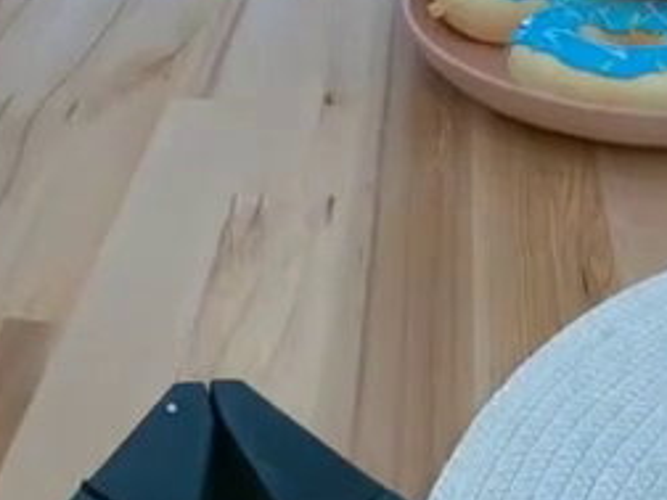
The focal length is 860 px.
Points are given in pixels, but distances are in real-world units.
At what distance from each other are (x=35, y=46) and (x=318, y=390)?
11.02 inches

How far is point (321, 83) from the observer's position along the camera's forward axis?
1.293 feet

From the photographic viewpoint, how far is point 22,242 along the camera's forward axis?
0.311 metres

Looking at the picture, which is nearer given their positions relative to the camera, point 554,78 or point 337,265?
point 337,265

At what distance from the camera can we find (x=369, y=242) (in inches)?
12.15

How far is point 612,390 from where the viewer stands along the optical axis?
0.255m

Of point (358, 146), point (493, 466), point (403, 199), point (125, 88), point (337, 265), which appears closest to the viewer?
point (493, 466)

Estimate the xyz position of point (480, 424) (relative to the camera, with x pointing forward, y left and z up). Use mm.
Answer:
(245, -38, -48)

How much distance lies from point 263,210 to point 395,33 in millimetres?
146

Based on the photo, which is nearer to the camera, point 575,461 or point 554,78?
point 575,461

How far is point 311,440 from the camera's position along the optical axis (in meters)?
0.088

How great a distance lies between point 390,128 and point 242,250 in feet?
0.305

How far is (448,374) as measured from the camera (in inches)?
10.32

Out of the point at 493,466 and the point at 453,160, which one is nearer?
the point at 493,466

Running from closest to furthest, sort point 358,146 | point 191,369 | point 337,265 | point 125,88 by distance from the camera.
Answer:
1. point 191,369
2. point 337,265
3. point 358,146
4. point 125,88

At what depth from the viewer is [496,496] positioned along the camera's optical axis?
0.227 m

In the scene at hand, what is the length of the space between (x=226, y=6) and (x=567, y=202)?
224 mm

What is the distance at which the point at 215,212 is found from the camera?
32.2 centimetres

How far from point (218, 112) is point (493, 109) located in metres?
0.113

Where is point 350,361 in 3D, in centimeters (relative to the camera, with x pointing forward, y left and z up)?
(26.5, -0.4, -3.4)

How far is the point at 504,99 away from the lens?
1.111 feet

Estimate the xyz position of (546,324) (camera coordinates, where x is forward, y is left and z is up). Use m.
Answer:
(0.278, -0.062, -0.023)

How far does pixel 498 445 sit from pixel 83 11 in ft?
1.130
